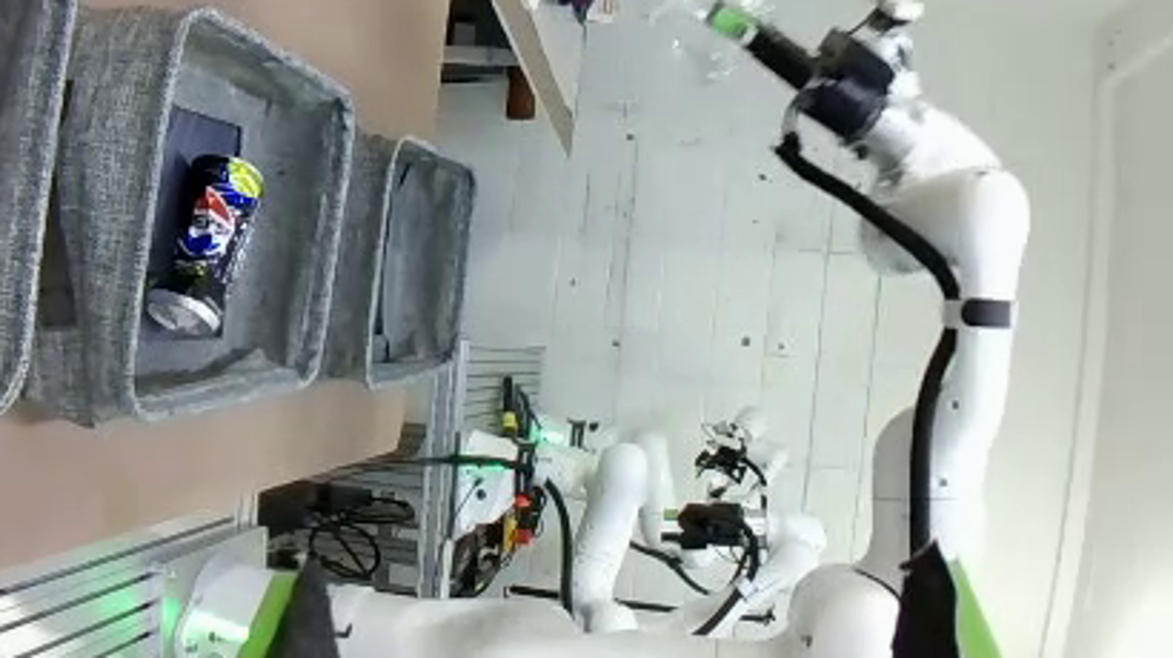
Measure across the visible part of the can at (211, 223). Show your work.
True span ≈ 11.8 cm
Endpoints: (178, 332), (231, 159)
Apparent span = sqrt((231 - 178)^2 + (332 - 159)^2) = 181 px
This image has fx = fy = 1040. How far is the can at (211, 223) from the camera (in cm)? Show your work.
Distance = focal length * true span / apparent span = 1040 * 11.8 / 181 = 67.8 cm
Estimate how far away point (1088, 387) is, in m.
3.311
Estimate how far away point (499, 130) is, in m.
3.770
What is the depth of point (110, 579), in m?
0.864
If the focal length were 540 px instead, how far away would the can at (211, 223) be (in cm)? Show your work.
Distance = focal length * true span / apparent span = 540 * 11.8 / 181 = 35.2 cm
